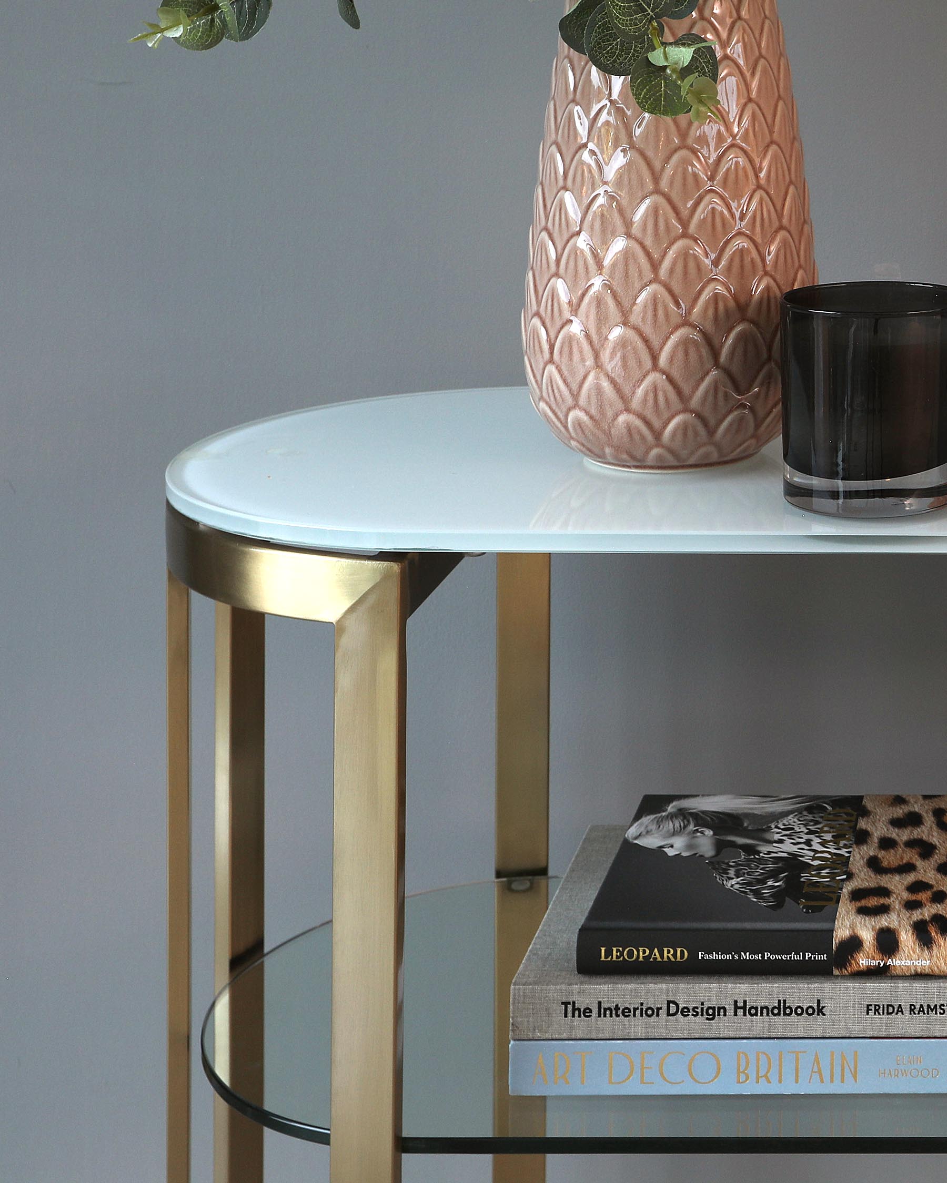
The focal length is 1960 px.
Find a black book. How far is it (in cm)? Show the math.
Location: (761, 887)
Opposite edges: (587, 916), (943, 855)
Size in pixels = √((943 − 587)² + (916 − 855)²) = 361 px
Physical size ≈ 16.5 cm
Distance from the camera = focal length × physical size ÷ size in pixels = 1960 × 16.5 ÷ 361 = 89.6 cm
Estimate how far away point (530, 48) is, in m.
1.117
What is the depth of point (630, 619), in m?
1.175
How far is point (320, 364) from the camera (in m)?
1.160
